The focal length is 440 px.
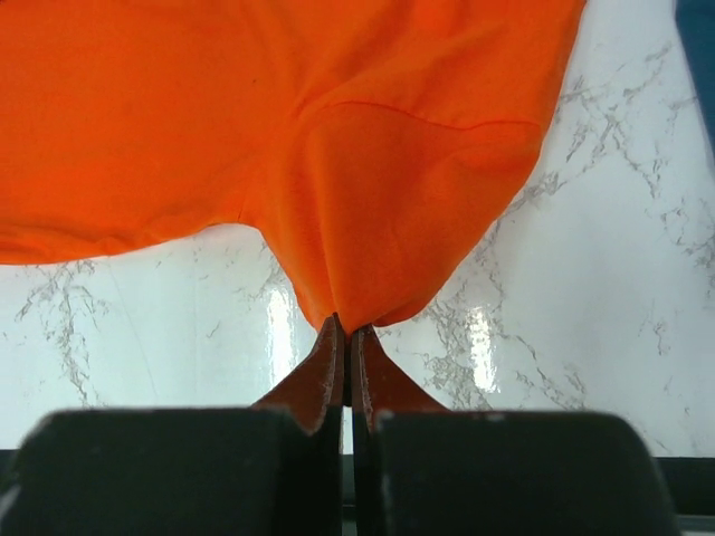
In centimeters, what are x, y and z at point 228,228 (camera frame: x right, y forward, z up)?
(-8.5, 29.1, 2.7)

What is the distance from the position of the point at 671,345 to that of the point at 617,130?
0.425ft

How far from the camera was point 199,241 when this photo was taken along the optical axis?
29.4 centimetres

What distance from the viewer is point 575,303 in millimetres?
255

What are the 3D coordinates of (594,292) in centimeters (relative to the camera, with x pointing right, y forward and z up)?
(14.0, 25.4, -1.4)

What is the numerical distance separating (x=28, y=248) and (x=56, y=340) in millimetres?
66

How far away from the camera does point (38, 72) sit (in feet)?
1.042

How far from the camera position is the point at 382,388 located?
3.49 inches

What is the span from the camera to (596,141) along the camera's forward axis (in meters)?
0.260

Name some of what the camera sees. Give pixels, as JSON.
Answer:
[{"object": "fabric", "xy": [335, 146]}]

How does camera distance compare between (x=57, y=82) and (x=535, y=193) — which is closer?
(x=535, y=193)

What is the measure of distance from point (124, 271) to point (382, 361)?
0.846 ft

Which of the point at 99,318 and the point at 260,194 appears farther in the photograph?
the point at 99,318

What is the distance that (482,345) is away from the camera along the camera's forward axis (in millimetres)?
261

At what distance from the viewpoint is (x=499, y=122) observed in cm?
25.1

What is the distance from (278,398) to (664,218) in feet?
0.860

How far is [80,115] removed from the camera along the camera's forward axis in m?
0.307

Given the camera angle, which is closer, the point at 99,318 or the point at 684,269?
the point at 684,269
